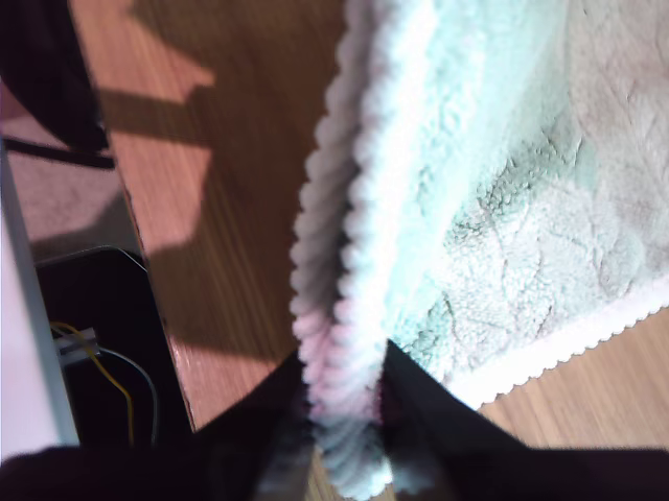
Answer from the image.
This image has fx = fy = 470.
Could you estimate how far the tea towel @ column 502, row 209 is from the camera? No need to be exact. 16 centimetres.
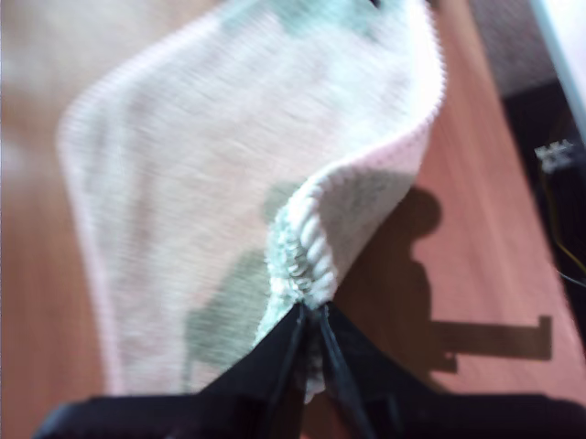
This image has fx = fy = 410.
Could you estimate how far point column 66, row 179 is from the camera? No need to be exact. 32 centimetres.
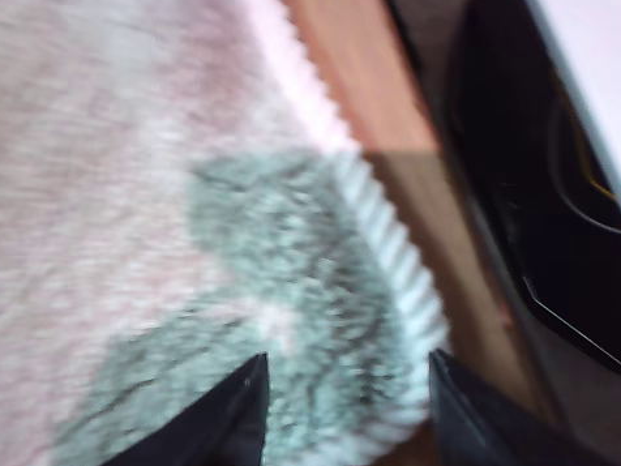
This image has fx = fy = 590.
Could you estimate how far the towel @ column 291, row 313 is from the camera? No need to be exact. 15 centimetres.
